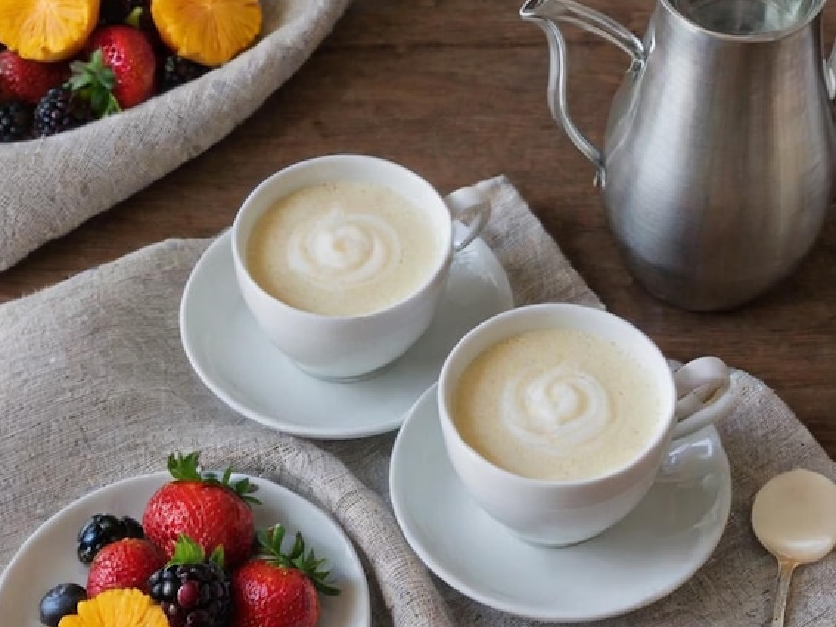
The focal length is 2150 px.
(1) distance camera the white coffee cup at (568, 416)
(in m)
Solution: It's 0.915 meters away.
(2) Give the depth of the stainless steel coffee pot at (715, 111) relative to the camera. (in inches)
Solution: I'd estimate 37.9 inches.
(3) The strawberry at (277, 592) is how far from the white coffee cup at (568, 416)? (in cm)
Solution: Roughly 14.4 centimeters in a straight line.
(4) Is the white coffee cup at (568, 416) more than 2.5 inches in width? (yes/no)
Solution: yes
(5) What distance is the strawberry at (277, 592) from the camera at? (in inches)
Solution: Approximately 35.4 inches.
